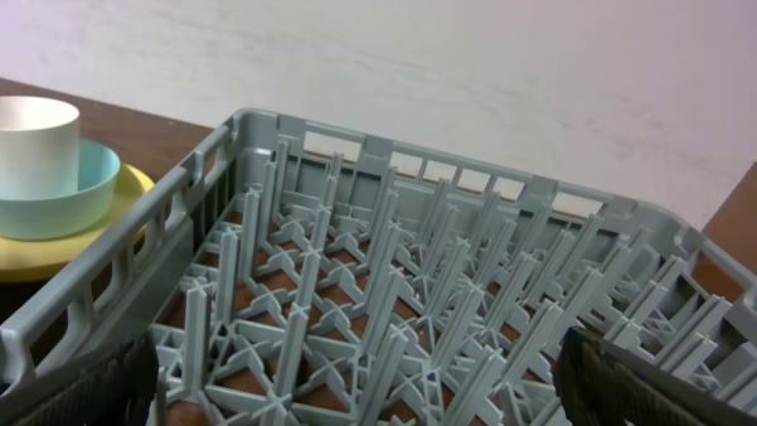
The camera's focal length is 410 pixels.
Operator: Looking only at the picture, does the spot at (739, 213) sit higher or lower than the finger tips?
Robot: higher
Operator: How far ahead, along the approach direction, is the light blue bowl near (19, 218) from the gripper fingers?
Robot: around 19.9 centimeters
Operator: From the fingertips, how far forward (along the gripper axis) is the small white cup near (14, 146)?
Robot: around 21.8 centimeters
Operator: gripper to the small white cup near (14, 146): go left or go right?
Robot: left
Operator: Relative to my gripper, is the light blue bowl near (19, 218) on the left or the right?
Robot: left
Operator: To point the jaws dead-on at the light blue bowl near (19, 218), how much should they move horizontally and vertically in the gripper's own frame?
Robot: left: 24.8 centimeters; down: 5.6 centimeters
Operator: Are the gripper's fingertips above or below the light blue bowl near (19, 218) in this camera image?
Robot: below
